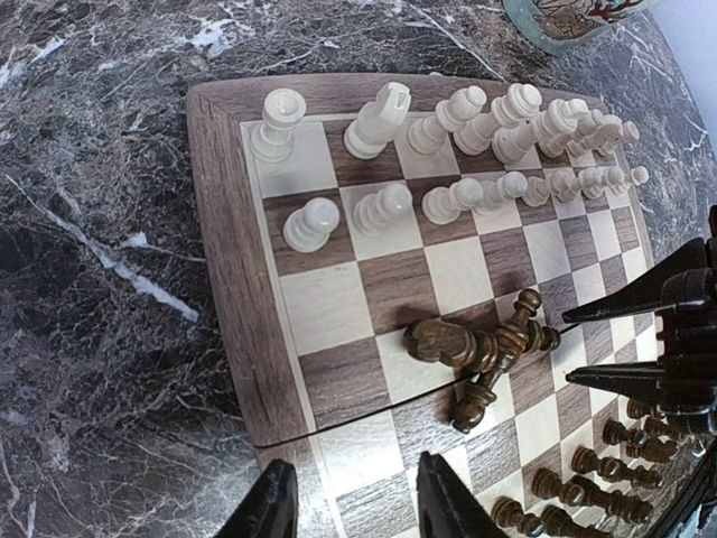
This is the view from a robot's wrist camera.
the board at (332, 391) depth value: 13.7 cm.
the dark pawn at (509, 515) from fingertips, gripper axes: 7.3 cm to the right, 7.8 cm down, 2.4 cm forward.
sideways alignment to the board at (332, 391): 0.9 cm to the left.
